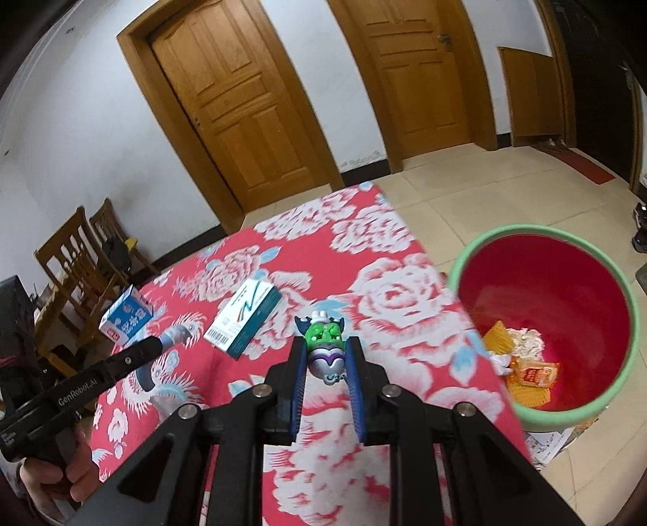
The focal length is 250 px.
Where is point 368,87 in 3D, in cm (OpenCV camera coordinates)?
(28.0, -122.2, 120.1)

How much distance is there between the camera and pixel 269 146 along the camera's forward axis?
1643 mm

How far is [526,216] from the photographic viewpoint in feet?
2.95

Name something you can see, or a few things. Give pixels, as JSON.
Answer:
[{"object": "red bin", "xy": [546, 315]}]

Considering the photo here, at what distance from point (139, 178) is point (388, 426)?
7.137 ft

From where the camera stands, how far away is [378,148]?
1499mm

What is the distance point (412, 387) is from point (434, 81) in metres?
2.10

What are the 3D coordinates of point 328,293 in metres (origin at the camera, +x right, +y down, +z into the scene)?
(0.004, 0.013, 0.251)

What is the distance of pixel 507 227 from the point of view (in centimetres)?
24.5

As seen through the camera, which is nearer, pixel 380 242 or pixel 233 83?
pixel 380 242

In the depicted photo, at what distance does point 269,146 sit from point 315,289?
176.5 cm

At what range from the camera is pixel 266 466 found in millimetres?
147

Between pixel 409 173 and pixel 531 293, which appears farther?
pixel 409 173

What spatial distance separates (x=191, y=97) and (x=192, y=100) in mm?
31

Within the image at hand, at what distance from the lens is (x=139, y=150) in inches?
50.15

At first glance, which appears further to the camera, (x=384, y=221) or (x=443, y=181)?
(x=443, y=181)

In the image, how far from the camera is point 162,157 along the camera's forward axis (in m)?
1.36

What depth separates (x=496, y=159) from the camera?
1.33 metres
